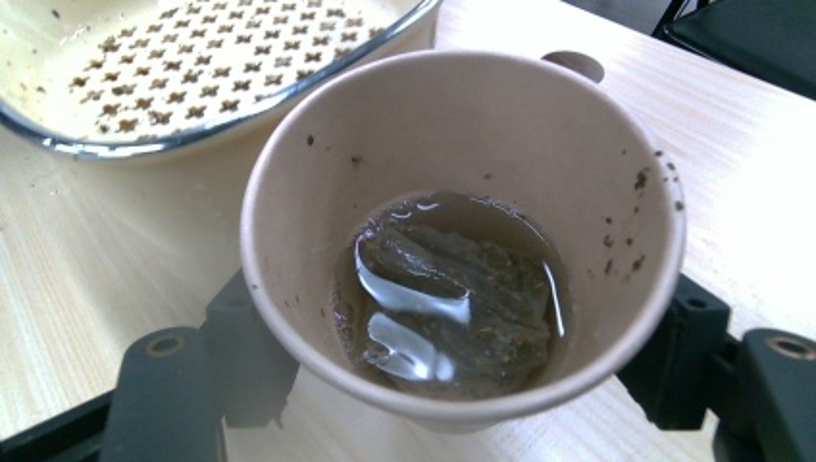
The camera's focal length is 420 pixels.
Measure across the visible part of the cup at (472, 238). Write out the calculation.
Real size ≈ 7.0 cm
Edges: (261, 154), (660, 313)
Size in pixels = √((660 - 261)² + (313 - 154)²) = 430 px
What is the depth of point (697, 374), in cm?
7.1
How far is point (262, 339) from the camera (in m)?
0.074
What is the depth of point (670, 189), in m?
0.067
